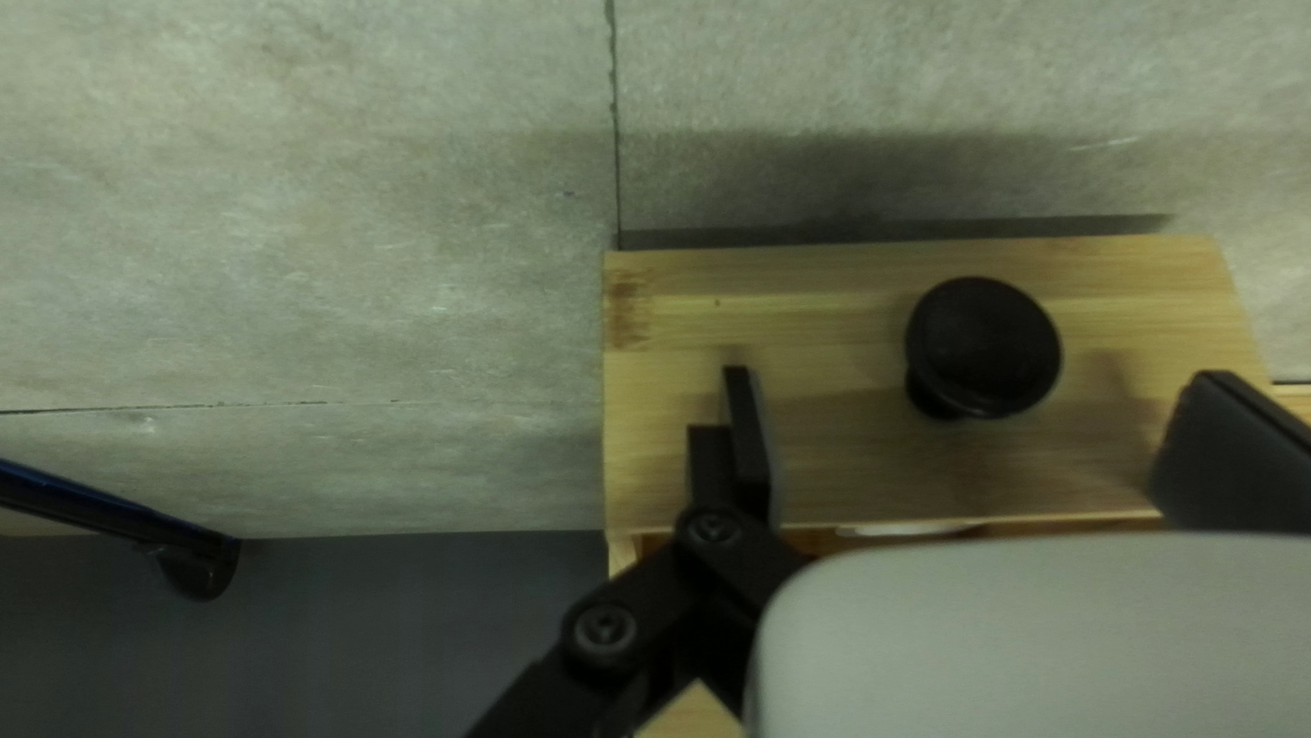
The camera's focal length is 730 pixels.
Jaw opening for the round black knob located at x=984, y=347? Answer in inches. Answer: 1.3 inches
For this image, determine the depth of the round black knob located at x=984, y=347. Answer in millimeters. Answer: 162 millimeters
